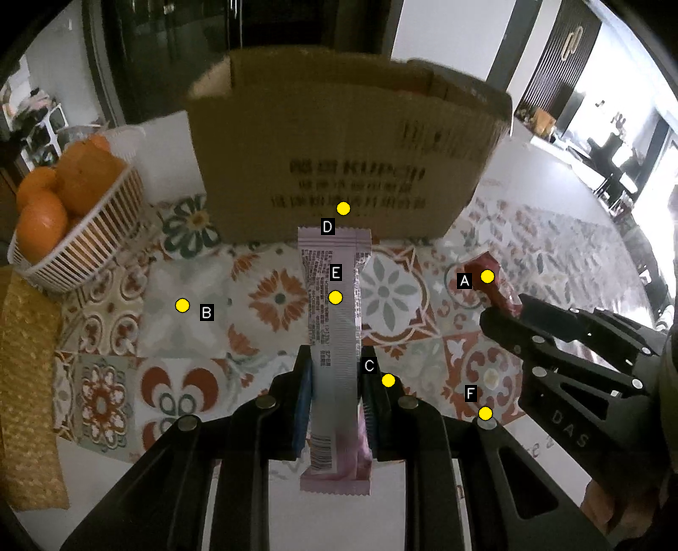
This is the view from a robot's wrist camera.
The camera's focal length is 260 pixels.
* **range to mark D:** 211 mm
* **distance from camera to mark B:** 205 mm
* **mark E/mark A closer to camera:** mark E
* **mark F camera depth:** 188 mm
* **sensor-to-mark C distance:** 94 mm
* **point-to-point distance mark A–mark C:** 95 mm
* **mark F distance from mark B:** 291 mm
